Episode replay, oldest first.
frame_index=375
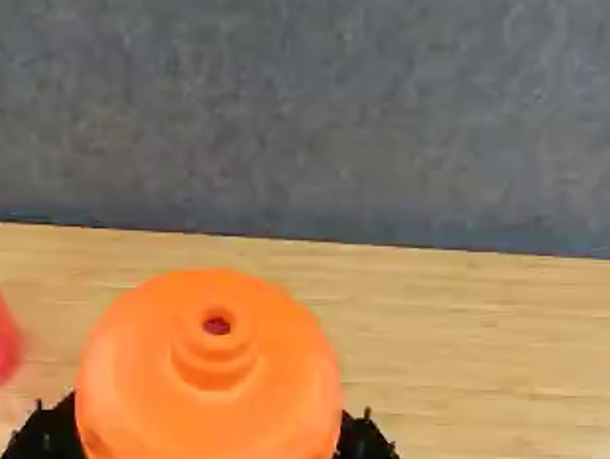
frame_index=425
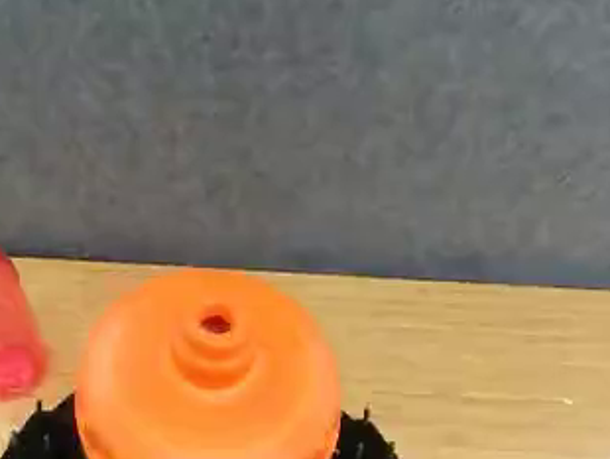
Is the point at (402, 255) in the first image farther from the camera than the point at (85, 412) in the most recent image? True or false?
True
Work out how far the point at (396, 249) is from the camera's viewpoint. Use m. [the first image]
0.460 metres
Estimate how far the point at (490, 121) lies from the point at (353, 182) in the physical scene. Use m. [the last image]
0.122 metres
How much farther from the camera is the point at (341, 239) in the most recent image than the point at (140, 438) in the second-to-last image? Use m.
0.444 metres
